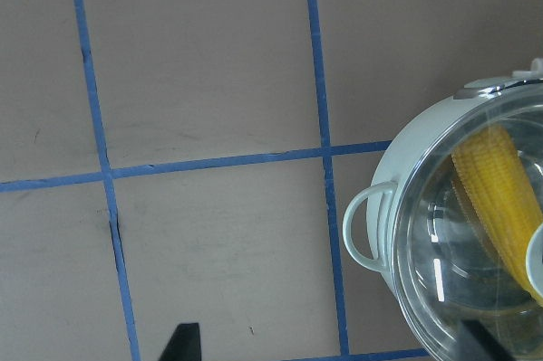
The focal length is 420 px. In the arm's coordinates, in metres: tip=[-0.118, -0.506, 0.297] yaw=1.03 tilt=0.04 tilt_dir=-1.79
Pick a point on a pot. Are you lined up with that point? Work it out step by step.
Pot: at (438, 256)
Going straight down, the gripper lands at: (314, 201)
Gap right in the picture ≈ 0.120 m
Gap up in the picture ≈ -0.049 m
Picture right, in the arm's axes = (cos(yaw), sin(yaw)) = (cos(1.03), sin(1.03)) = (0.515, 0.857)
Picture up, in the arm's axes = (-sin(yaw), cos(yaw)) = (-0.857, 0.515)
Move = gap right × picture right + gap up × picture up = 0.120 × (0.515, 0.857) + (-0.049) × (-0.857, 0.515) = (0.104, 0.078) m
Goal = tip + move = (-0.118, -0.506) + (0.104, 0.078) = (-0.014, -0.428) m
Distance to move = √(0.104² + 0.078²) = 0.130 m
Lined up (within 0.02 m)? 0.130 ≥ 0.02, so no
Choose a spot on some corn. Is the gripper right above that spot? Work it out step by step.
Corn: at (494, 179)
Going straight down, the gripper lands at: (314, 201)
Gap right in the picture ≈ 0.150 m
Gap up in the picture ≈ 0.033 m
Picture right, in the arm's axes = (cos(yaw), sin(yaw)) = (cos(1.03), sin(1.03)) = (0.515, 0.857)
Picture up, in the arm's axes = (-sin(yaw), cos(yaw)) = (-0.857, 0.515)
Move = gap right × picture right + gap up × picture up = 0.150 × (0.515, 0.857) + 0.033 × (-0.857, 0.515) = (0.049, 0.146) m
Goal = tip + move = (-0.118, -0.506) + (0.049, 0.146) = (-0.069, -0.360) m
Distance to move = √(0.049² + 0.146²) = 0.154 m
Lined up (within 0.02 m)? 0.154 ≥ 0.02, so no
